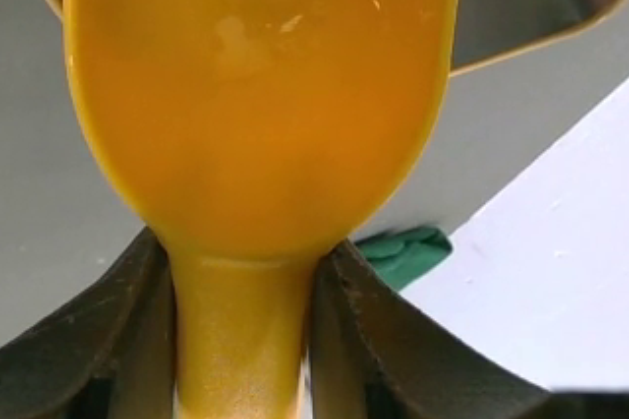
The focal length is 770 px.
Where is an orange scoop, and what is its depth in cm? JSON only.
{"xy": [258, 2], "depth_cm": 11.5}
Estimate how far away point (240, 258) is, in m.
0.12
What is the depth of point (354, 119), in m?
0.12
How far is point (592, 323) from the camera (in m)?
0.58
